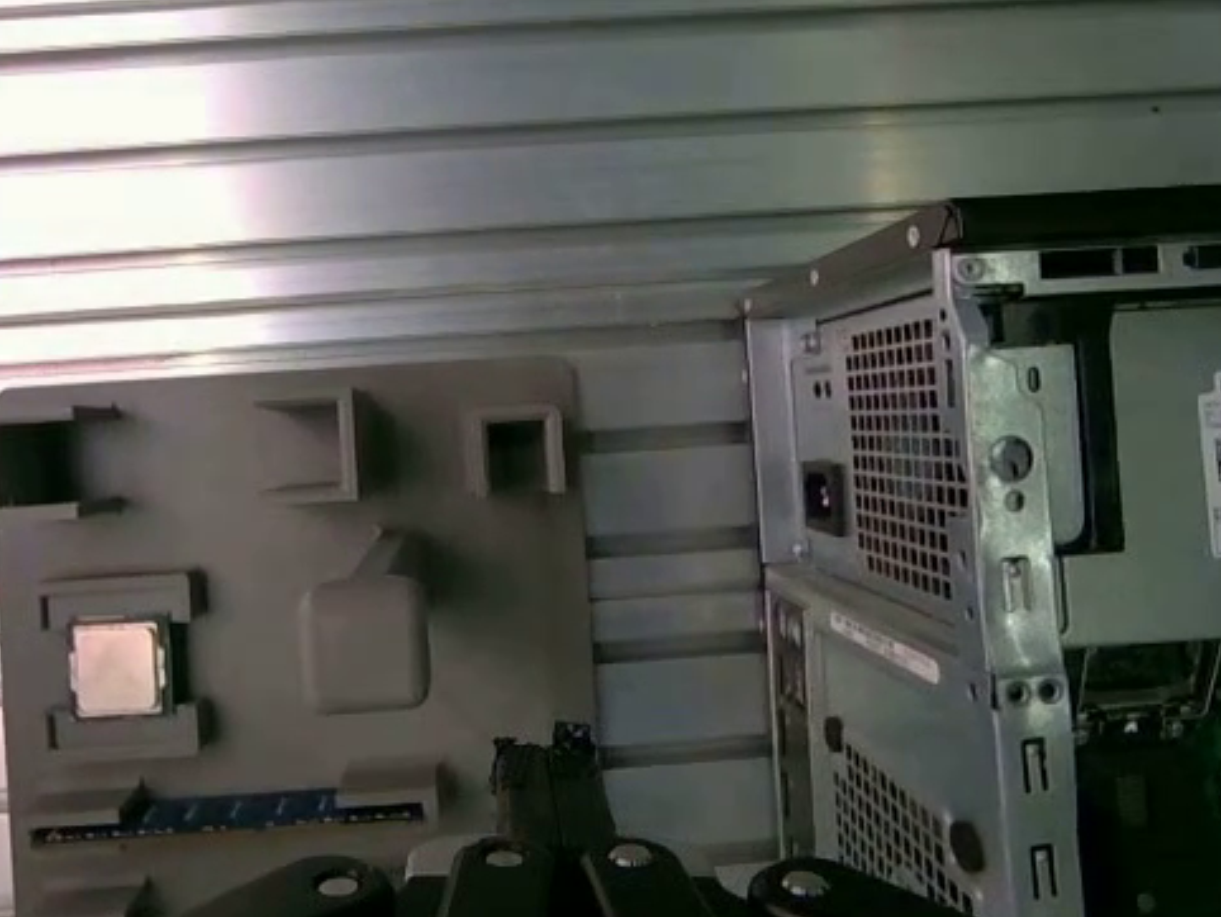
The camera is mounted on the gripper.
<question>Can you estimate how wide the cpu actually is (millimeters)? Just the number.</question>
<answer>35</answer>
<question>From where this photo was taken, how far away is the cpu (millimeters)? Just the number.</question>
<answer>356</answer>
